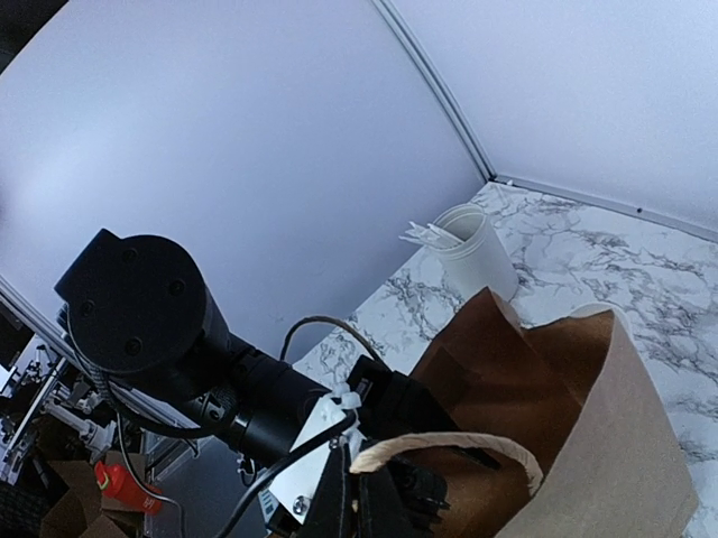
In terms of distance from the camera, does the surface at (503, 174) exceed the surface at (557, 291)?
yes
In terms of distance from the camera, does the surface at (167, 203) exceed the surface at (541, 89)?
yes
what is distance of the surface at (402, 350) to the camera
0.694 m
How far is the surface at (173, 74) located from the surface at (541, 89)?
0.687 m
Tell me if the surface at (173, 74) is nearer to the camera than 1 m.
yes
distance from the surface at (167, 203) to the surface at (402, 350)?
0.535 m
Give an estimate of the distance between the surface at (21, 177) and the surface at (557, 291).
1.012 m
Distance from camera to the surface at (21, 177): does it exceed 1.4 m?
no
